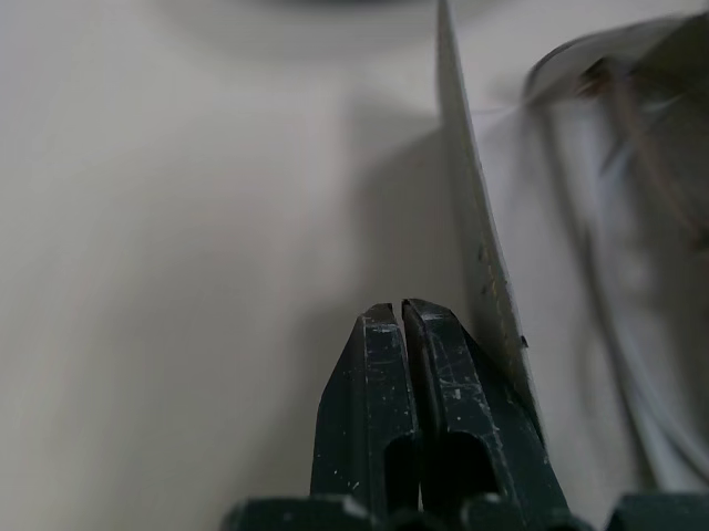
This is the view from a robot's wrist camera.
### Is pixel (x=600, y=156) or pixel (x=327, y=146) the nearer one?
pixel (x=600, y=156)

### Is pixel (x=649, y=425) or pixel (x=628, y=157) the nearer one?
pixel (x=649, y=425)

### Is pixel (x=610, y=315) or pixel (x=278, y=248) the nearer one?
pixel (x=610, y=315)

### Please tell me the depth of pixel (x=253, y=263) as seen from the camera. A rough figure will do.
I'd estimate 14 centimetres.

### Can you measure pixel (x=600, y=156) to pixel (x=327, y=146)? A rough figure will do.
Approximately 8 centimetres.

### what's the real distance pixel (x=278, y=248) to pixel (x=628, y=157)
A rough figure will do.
About 10 centimetres apart.

